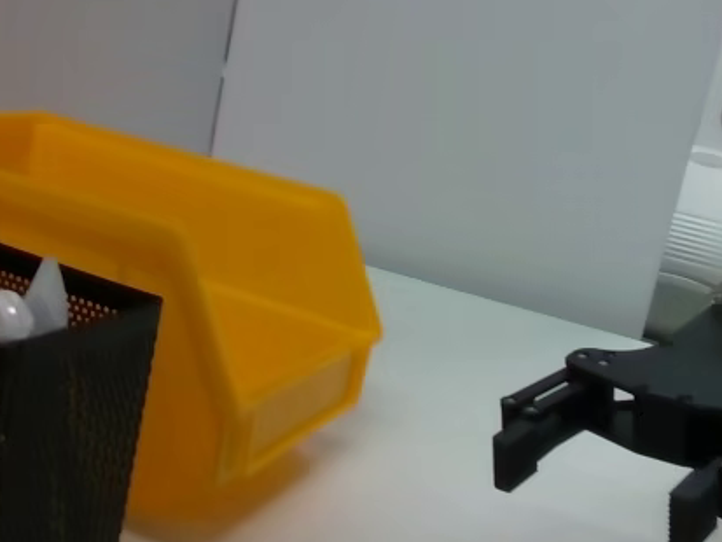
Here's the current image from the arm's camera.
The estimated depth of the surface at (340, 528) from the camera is 0.45 m.
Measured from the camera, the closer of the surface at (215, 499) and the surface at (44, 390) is the surface at (44, 390).
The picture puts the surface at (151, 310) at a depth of 0.34 m.
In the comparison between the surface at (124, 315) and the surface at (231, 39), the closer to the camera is the surface at (124, 315).
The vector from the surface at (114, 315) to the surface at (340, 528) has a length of 0.17 m.
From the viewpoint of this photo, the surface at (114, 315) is 0.32 m away.
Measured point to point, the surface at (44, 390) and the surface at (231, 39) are 0.67 m apart.
